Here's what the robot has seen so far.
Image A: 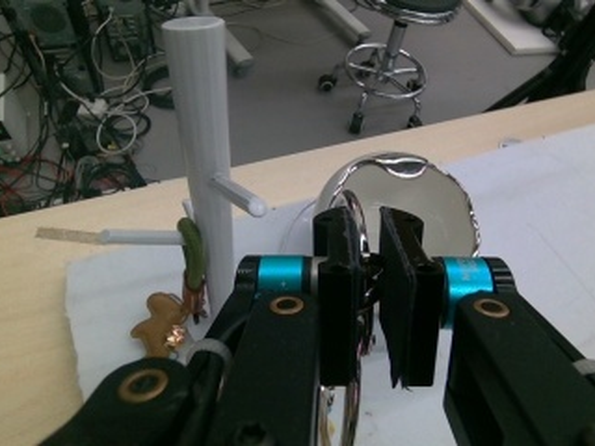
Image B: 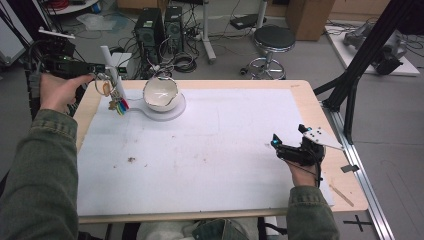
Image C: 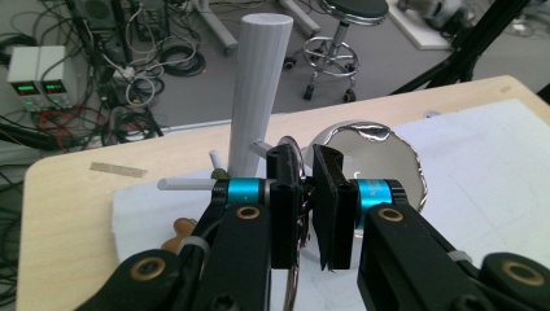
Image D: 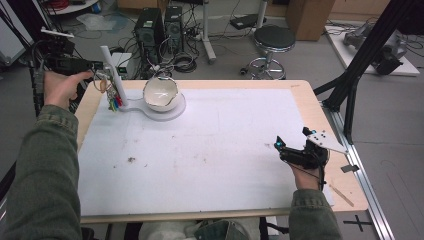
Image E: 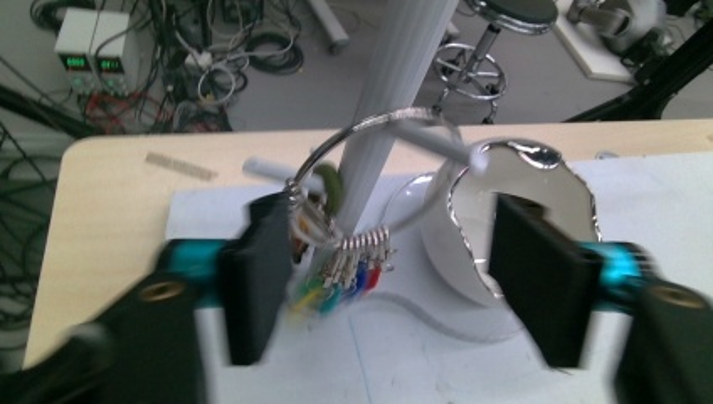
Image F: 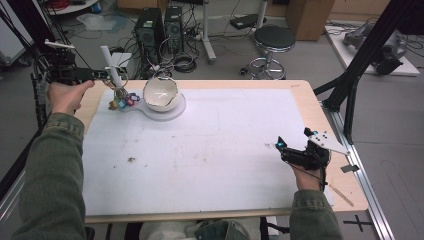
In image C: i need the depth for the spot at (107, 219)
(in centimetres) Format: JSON {"result_cm": 32.1}
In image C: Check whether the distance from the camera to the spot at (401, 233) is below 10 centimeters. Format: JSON {"result": true}
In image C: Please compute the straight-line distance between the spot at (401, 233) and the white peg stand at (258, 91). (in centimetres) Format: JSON {"result_cm": 8.7}
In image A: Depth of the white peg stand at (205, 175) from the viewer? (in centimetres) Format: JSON {"result_cm": 18.1}
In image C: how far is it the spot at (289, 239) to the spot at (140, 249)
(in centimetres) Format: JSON {"result_cm": 26.4}
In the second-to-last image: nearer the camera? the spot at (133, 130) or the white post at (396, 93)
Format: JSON {"result": "white post at (396, 93)"}
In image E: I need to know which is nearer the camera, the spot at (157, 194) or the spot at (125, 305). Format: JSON {"result": "spot at (125, 305)"}
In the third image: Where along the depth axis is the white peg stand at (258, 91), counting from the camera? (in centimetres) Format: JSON {"result_cm": 12.8}
